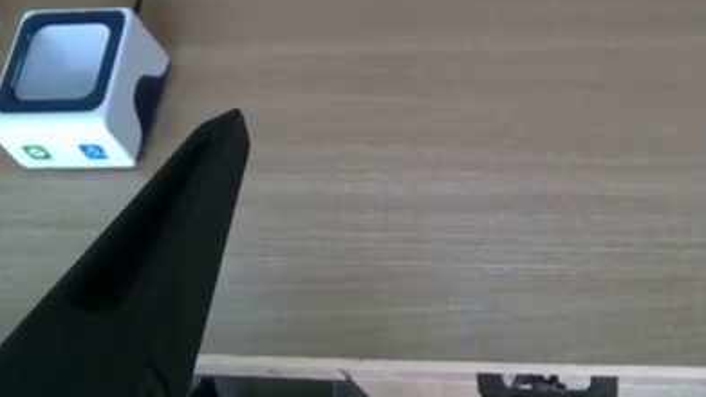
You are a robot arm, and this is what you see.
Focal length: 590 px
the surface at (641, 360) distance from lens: 36.0 cm.
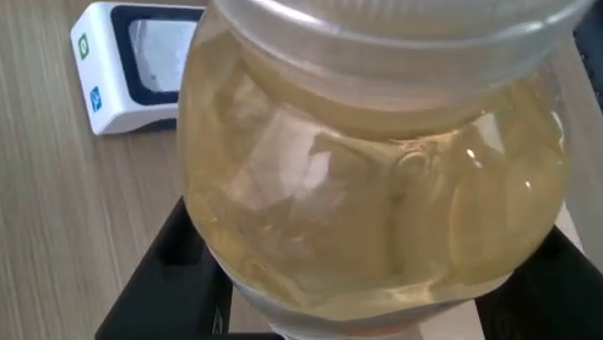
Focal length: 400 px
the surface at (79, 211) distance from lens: 30.6 cm.
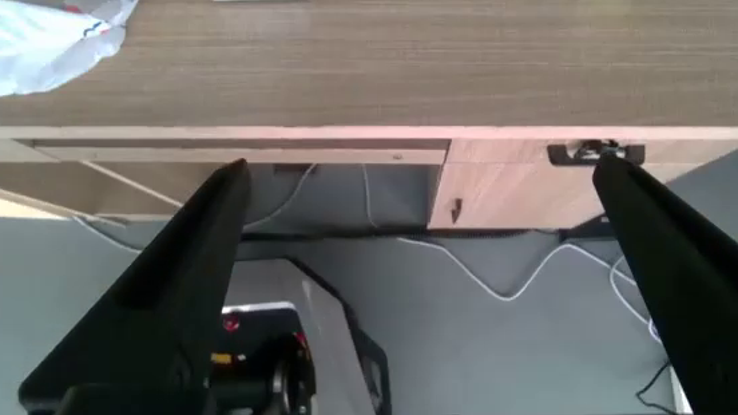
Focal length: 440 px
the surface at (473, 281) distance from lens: 107.2 cm.
